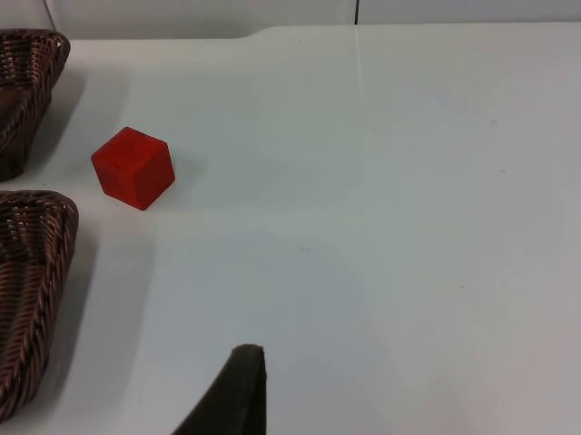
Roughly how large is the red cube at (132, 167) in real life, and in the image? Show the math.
True span ≈ 7.5 cm
Opposite edges: (106, 193), (161, 140)
Span in the image = sqrt((161 - 106)^2 + (193 - 140)^2) = 76 px
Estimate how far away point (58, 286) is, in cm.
39.5
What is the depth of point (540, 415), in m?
0.39
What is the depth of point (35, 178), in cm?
55.3
